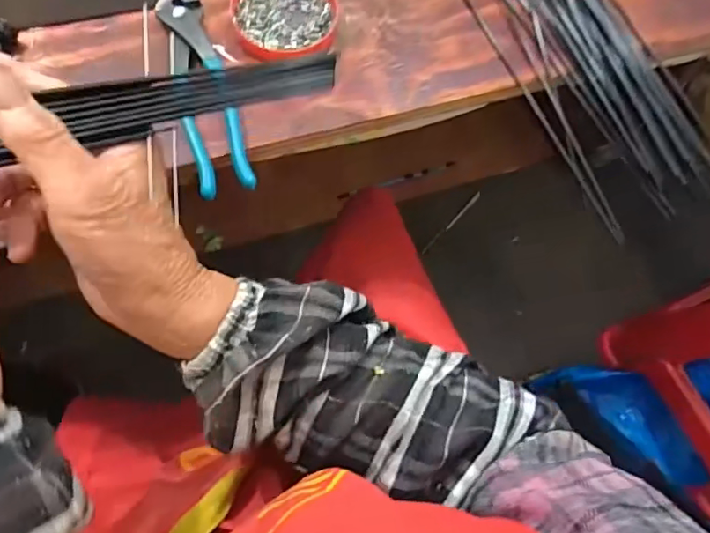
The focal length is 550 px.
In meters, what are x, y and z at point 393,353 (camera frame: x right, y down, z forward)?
(0.020, 0.047, 0.296)

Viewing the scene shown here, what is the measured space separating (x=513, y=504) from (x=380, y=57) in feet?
1.077

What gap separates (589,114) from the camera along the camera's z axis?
16.64 inches

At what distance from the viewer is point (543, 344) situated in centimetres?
141.1

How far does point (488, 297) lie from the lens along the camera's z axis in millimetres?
1421

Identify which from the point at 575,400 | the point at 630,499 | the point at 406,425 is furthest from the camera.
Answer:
the point at 575,400

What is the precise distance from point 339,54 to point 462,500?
0.325 metres

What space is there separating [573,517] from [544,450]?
0.058 metres

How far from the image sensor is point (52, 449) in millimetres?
246

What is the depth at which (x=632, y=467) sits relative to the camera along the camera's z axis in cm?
111.2

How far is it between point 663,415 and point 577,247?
41.8 centimetres

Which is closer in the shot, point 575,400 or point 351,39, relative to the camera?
point 351,39

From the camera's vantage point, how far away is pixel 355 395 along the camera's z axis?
11.05 inches

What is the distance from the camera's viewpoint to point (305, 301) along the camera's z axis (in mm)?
274

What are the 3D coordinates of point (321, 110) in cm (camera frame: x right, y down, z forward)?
(-2.5, -11.5, 40.0)

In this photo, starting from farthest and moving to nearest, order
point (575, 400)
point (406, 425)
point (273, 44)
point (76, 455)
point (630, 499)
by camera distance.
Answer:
point (575, 400) > point (76, 455) > point (273, 44) > point (406, 425) > point (630, 499)

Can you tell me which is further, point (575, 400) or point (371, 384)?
point (575, 400)

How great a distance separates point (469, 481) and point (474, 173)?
3.741 feet

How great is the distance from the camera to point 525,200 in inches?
51.02

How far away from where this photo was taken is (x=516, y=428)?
0.947ft

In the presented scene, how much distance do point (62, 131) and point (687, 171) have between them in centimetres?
41.0

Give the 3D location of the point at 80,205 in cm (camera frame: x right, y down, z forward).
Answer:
(-11.3, -2.5, 22.2)

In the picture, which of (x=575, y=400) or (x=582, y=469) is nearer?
(x=582, y=469)
